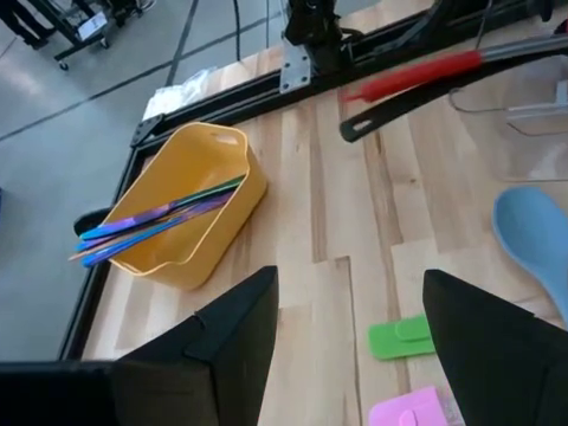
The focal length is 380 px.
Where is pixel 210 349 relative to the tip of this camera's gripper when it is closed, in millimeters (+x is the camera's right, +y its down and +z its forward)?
(-32, 2, -45)

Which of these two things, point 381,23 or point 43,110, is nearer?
point 381,23

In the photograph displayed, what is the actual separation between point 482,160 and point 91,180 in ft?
8.63

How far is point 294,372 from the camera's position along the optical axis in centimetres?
35.9

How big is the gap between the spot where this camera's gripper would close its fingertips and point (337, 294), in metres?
0.28

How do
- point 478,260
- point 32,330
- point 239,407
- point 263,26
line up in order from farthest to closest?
point 263,26 → point 32,330 → point 478,260 → point 239,407

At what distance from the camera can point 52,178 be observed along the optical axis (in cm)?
285.1

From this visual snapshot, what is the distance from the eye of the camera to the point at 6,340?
6.788 ft

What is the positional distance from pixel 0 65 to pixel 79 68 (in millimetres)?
1859

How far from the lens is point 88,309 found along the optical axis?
1.747 feet

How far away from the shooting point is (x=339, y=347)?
35.1 centimetres

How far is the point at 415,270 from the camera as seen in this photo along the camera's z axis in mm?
356

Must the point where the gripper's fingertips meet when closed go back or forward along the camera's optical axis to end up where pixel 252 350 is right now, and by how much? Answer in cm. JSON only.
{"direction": "back", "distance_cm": 2.7}

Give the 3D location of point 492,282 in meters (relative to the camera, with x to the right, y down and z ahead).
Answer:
(0.182, 0.060, 0.317)

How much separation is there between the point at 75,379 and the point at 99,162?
9.523 feet

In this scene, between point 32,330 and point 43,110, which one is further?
point 43,110

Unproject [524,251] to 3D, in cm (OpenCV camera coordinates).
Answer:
(20.1, 3.2, 30.2)

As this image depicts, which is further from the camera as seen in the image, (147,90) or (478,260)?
(147,90)

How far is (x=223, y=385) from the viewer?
0.07 metres

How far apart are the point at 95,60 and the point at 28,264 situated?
223.5cm

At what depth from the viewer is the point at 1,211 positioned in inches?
114.48

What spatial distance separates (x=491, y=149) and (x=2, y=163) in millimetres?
3914

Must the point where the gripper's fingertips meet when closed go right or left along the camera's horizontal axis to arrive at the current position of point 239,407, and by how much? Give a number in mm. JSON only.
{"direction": "left", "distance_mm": 28}

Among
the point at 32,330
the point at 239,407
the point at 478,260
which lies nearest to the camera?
the point at 239,407

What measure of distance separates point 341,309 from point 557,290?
0.18 m

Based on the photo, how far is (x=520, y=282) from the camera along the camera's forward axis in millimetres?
306

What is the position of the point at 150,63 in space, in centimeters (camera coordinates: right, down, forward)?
(-106.8, -121.3, 320.3)
